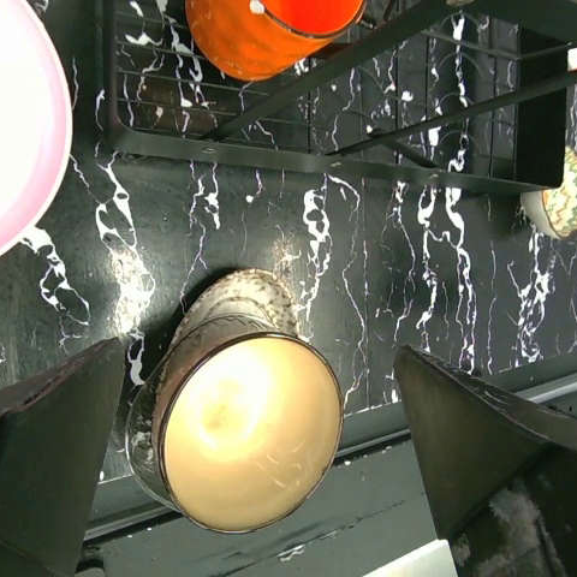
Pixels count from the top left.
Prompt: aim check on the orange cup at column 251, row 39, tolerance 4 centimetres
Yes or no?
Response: Yes

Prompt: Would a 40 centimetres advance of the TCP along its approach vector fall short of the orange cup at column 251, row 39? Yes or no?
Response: No

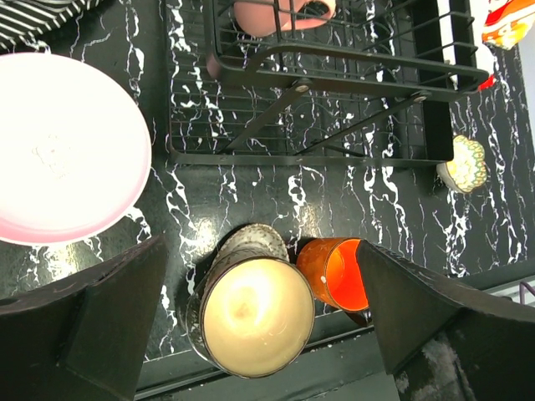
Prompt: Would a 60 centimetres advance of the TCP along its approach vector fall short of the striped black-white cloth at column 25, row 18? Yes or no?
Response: No

